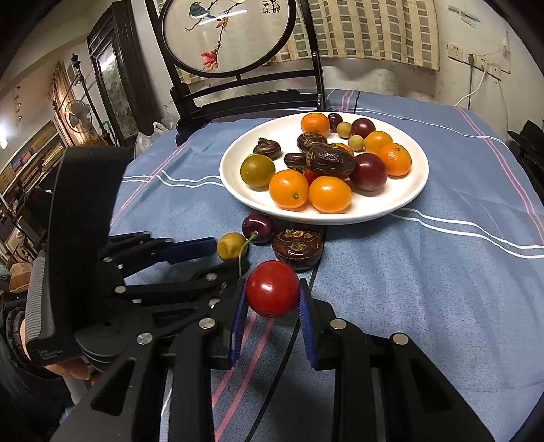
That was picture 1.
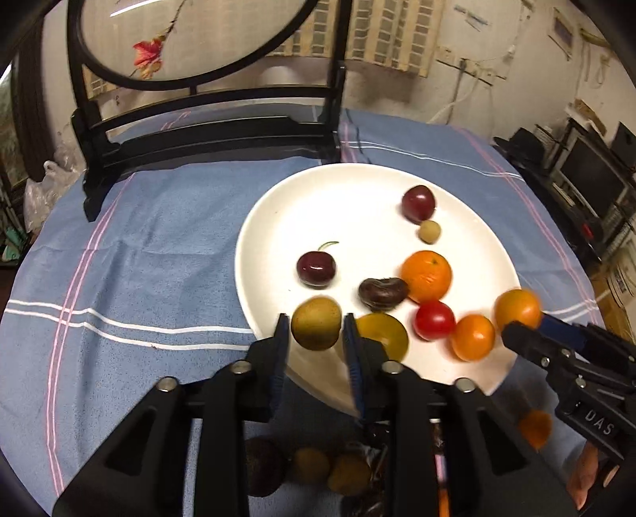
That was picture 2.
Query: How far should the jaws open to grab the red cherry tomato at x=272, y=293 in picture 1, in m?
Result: 0.030 m
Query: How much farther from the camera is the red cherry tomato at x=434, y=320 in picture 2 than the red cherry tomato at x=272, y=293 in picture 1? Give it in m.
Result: 0.044 m
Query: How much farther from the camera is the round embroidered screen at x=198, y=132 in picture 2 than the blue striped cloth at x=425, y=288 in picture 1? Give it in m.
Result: 0.124 m
